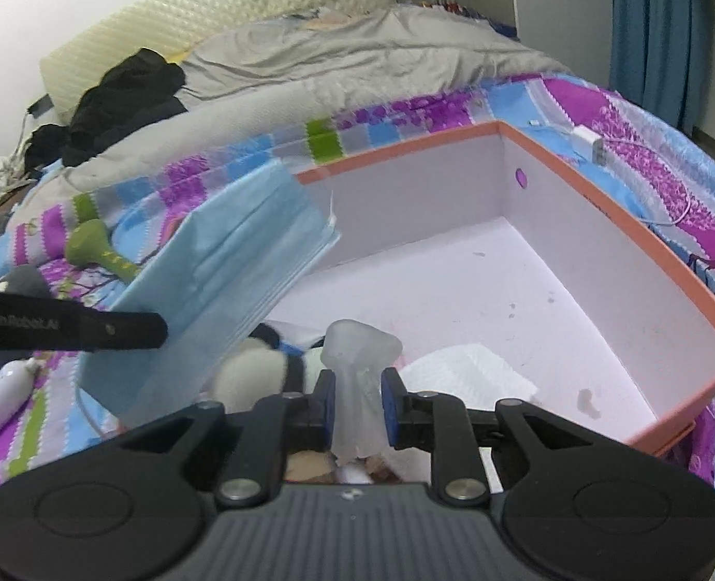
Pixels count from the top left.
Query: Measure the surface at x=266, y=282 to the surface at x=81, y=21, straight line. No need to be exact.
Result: about 217 centimetres
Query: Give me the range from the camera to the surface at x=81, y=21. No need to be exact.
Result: about 120 centimetres
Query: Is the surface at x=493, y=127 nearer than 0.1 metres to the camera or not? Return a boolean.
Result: false
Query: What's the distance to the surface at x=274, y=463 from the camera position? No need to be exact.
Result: about 7 centimetres
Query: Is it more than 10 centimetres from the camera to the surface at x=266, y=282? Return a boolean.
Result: true
